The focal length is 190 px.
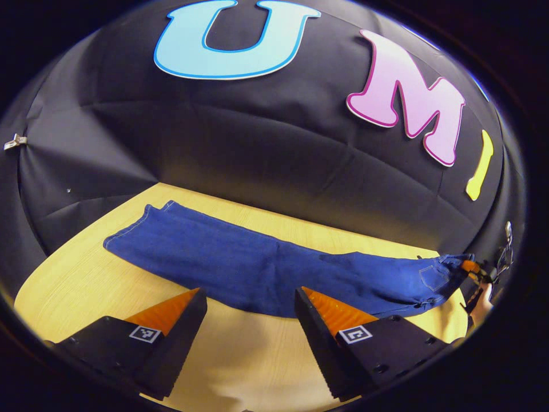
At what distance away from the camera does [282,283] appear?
0.946ft

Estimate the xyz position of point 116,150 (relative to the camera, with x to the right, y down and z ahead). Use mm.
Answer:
(-444, -188, 357)

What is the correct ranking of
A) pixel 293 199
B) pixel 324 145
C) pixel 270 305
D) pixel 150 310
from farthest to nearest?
pixel 293 199 > pixel 324 145 > pixel 270 305 > pixel 150 310

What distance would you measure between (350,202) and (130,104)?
0.621 m

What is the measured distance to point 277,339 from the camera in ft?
0.638

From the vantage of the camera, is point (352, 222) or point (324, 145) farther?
point (352, 222)

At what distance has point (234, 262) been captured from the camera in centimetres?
31.1

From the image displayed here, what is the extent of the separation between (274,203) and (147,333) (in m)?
0.435

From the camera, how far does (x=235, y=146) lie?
36.2 centimetres

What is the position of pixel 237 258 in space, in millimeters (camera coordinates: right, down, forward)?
(-68, 112, 321)

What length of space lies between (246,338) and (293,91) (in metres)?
0.448

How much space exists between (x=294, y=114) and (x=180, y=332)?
368 millimetres

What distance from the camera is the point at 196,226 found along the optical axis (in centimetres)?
36.2

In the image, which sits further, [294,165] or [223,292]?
[294,165]

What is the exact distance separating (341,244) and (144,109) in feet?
2.039

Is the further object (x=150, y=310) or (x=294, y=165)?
(x=294, y=165)

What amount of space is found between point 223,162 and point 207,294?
0.313 m

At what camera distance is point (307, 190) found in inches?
16.80

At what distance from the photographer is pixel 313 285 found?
291 mm

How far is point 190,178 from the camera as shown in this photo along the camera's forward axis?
446 millimetres

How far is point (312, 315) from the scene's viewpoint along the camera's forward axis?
0.333 feet

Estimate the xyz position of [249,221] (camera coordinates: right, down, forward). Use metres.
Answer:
(-0.062, 0.043, 0.447)

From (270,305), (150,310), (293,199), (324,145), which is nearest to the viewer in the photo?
(150,310)
